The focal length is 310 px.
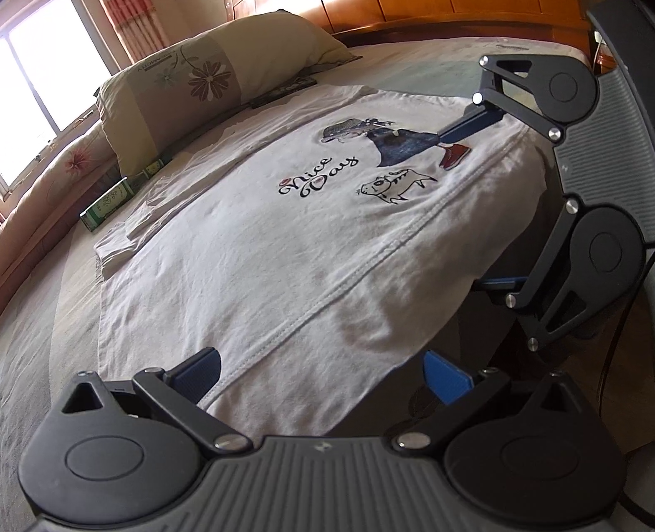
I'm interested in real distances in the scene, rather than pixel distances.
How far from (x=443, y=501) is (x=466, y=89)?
1.451 ft

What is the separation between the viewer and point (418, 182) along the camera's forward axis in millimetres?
230

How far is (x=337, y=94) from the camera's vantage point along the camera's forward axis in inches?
17.89

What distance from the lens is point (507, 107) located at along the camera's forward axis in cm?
14.3

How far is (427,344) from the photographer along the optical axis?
155mm

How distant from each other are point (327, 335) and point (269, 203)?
0.159 meters

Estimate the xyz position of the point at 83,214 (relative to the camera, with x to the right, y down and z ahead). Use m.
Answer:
(-0.516, -0.115, 0.503)

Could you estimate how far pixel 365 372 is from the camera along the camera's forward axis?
14.6cm

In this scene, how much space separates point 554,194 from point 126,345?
0.395 metres

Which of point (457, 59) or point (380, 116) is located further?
point (457, 59)

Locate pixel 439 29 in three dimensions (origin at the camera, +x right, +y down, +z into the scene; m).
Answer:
(0.329, -0.697, 0.671)

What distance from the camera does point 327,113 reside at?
40.8 centimetres

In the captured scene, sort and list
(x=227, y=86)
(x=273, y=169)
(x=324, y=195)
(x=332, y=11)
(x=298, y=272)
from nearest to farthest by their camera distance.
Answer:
(x=298, y=272)
(x=324, y=195)
(x=273, y=169)
(x=227, y=86)
(x=332, y=11)

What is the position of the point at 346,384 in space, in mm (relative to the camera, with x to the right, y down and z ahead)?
(9, 58, 145)

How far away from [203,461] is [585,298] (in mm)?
162

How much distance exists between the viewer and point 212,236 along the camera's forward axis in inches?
10.89

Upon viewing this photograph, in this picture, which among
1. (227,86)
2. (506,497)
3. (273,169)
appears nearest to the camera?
(506,497)

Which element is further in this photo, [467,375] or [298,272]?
[298,272]

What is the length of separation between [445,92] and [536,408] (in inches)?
16.10

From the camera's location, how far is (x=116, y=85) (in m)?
0.565

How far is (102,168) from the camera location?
713mm

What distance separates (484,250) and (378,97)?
314 mm

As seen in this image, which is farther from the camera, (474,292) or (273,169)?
(273,169)
